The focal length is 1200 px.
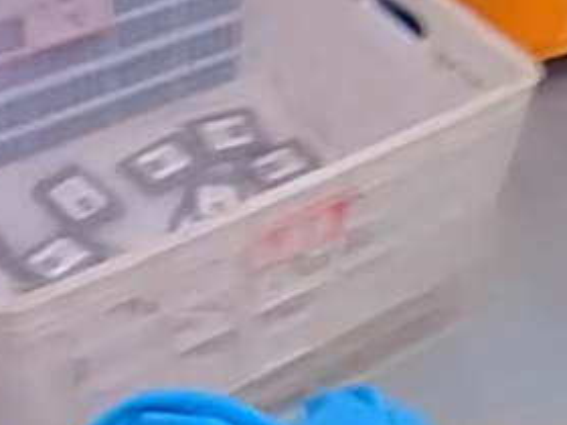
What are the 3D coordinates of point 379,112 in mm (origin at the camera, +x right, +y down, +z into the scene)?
(127, -132, 1607)

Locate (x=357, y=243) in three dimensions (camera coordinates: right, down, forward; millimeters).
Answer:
(82, 35, 1329)

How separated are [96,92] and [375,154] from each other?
0.438 m

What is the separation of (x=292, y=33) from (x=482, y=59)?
26.7 cm

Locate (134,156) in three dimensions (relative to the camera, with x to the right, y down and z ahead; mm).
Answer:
(-193, -72, 1564)

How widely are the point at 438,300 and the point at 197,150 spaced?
37.6 cm

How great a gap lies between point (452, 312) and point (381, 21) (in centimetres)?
38.3

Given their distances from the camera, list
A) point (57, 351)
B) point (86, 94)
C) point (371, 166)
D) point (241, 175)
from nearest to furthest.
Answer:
point (57, 351) < point (371, 166) < point (86, 94) < point (241, 175)

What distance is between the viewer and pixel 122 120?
1551 mm

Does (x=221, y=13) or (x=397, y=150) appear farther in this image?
(x=221, y=13)

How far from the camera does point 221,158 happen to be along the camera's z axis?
1.614 metres

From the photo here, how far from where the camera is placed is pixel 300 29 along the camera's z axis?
1599mm

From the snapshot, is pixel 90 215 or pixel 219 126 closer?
pixel 90 215

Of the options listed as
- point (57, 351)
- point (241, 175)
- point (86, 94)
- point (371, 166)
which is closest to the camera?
point (57, 351)

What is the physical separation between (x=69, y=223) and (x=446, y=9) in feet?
1.740

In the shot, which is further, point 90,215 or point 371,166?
point 90,215

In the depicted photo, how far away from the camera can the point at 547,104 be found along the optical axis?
2.184m

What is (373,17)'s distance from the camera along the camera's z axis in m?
1.550

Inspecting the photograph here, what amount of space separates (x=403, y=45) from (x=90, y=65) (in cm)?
39.7

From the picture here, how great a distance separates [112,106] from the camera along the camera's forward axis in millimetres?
1525

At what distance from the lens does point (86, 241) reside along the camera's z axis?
1.501m

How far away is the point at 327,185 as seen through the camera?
45.26 inches

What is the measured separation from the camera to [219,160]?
1.611 metres
